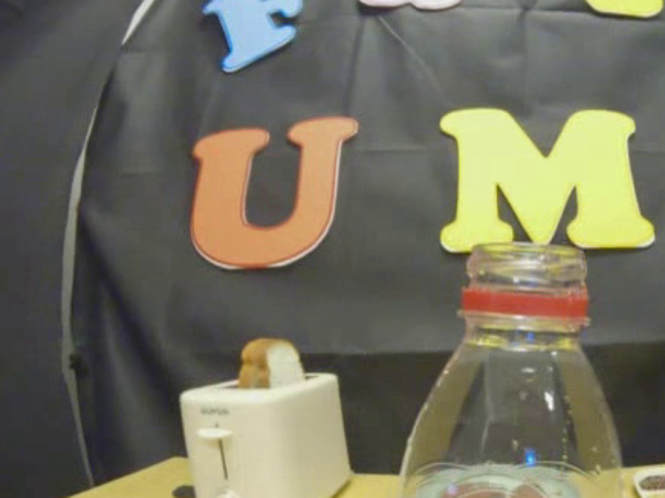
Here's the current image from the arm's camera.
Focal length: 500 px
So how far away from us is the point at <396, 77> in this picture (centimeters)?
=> Its depth is about 88.6cm.
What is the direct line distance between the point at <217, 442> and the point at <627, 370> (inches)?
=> Close to 22.2in.
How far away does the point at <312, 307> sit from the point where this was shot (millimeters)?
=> Around 775mm.
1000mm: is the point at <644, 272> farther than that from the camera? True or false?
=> false
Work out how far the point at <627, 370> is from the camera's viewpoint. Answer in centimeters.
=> It's roughly 60.7cm from the lens.
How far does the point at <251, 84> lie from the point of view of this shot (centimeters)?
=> About 97.4cm from the camera.
